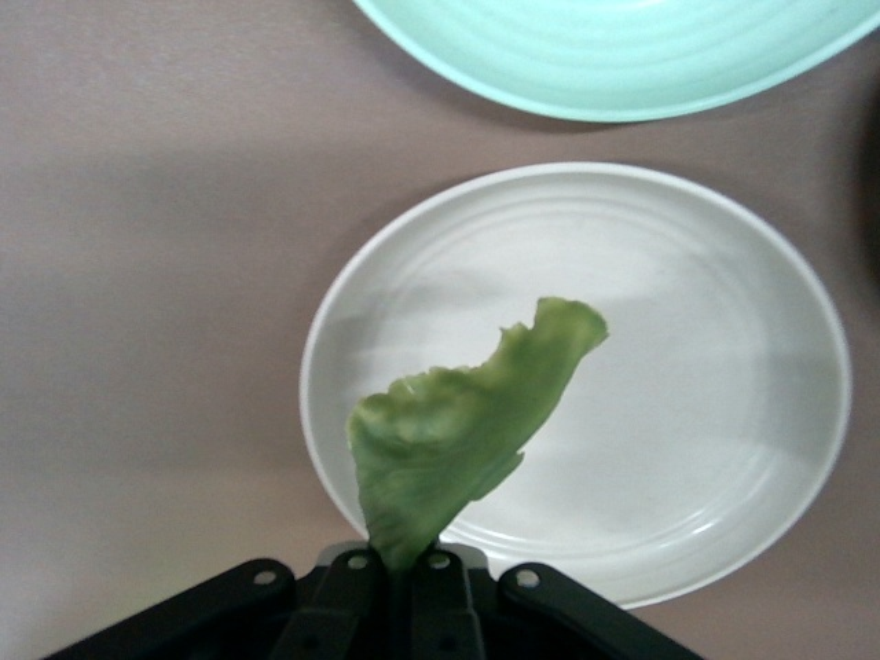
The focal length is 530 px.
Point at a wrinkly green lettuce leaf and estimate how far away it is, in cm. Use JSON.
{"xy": [435, 440], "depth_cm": 11.6}
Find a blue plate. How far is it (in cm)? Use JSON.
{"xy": [587, 61], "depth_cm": 15.2}
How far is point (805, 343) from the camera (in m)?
0.180
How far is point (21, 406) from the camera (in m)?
0.260
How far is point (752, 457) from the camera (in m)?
0.207
